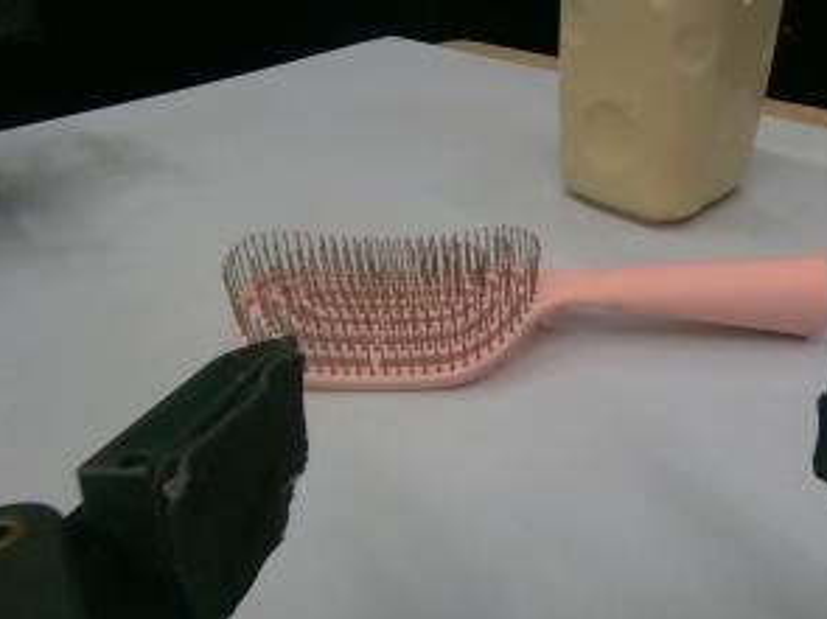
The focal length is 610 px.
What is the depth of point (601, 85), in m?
0.279
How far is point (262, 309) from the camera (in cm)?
23.7
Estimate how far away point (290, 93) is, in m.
0.518
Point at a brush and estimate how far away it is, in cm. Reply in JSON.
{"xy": [466, 303], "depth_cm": 23.7}
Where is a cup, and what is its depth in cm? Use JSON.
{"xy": [668, 96], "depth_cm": 25.9}
